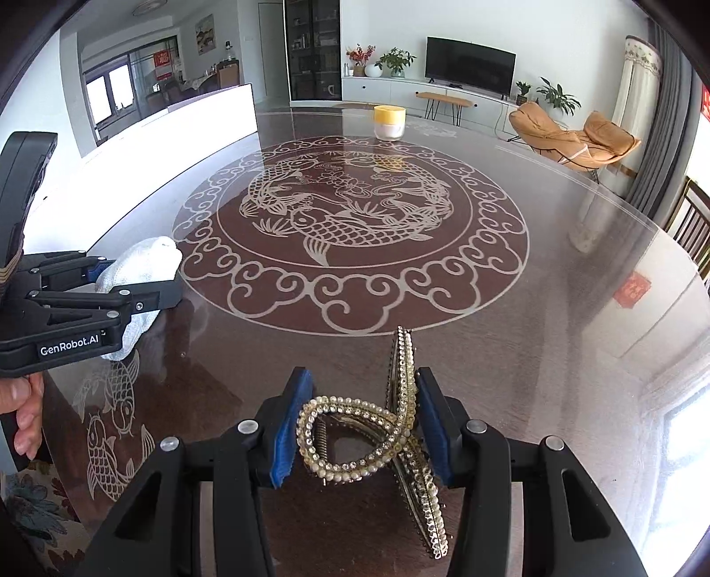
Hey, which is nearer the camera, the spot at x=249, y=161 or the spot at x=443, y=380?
The spot at x=443, y=380
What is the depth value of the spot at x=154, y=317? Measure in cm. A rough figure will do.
15 cm
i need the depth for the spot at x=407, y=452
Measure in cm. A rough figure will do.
9 cm
